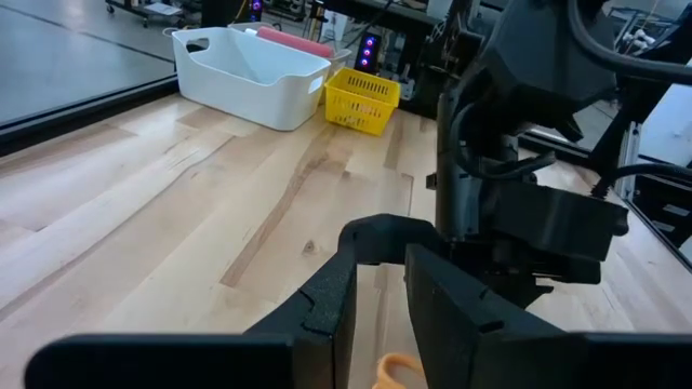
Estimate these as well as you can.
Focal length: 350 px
the white bin near (279, 90) lateral displacement relative to the gripper:
left 10.0 cm
Up or down in image to aim the jaws at the white bin near (279, 90):
up
up/down move to align with the yellow basket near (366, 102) (tool frame):
up 1.2 cm
the yellow basket along-axis offset from the jaw tips:
43.8 cm
the white bin near (279, 90) approach-axis distance ahead of gripper:
36.7 cm
